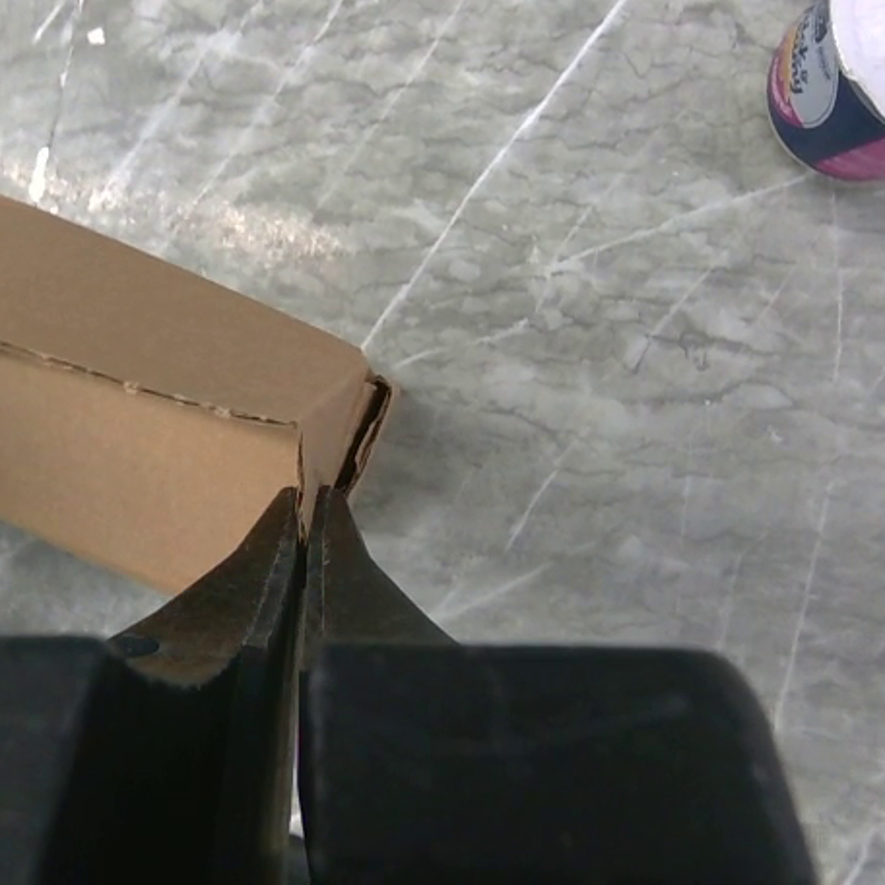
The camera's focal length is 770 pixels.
| the paper box at 90,342 distance along gripper axis | 20 millimeters |
| the paper box at 90,342 lateral displacement | left: 41 millimeters |
